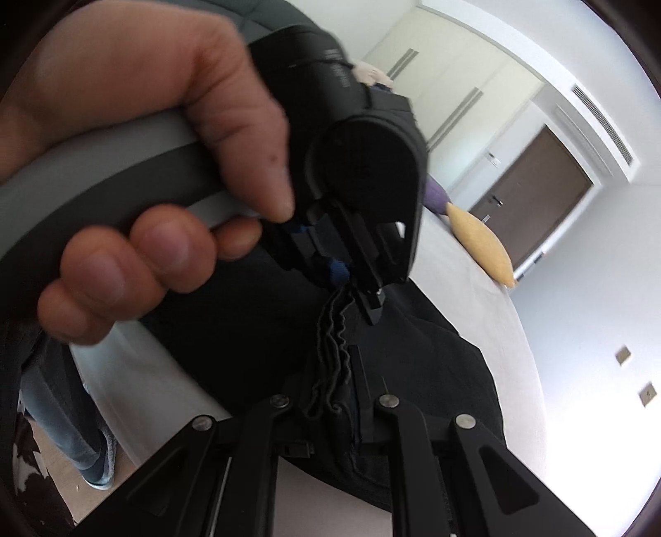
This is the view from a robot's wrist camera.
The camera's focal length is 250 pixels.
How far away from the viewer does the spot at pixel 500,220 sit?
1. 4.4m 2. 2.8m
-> 2
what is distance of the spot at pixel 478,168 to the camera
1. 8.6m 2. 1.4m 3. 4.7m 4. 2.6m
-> 4
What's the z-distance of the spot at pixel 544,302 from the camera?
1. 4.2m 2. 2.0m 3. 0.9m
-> 2
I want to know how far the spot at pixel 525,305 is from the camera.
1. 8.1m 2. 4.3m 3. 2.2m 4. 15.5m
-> 3
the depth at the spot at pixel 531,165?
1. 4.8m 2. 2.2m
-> 2
